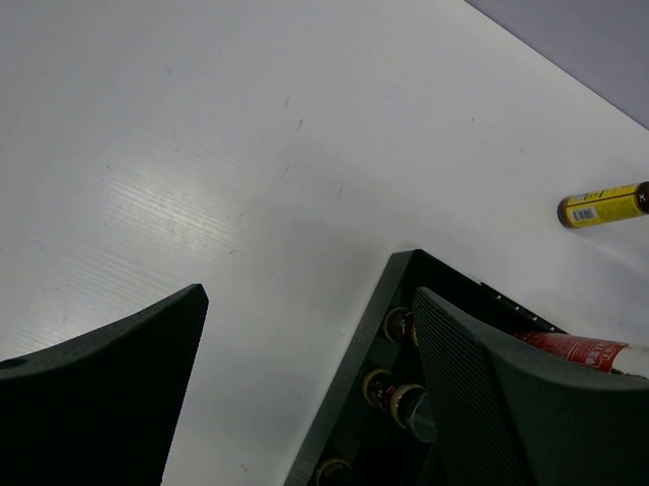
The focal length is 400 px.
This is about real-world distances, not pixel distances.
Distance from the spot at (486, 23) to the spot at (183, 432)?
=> approx. 23.5 inches
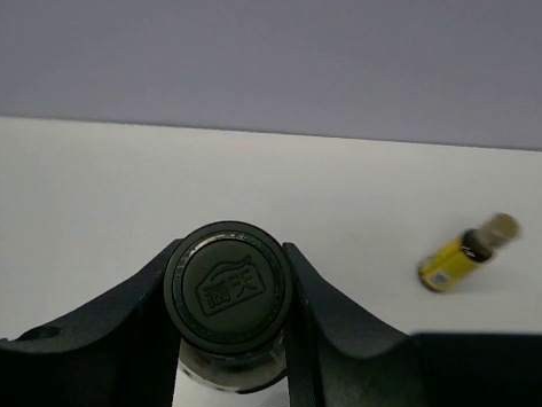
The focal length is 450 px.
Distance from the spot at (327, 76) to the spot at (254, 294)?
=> approx. 17.9 inches
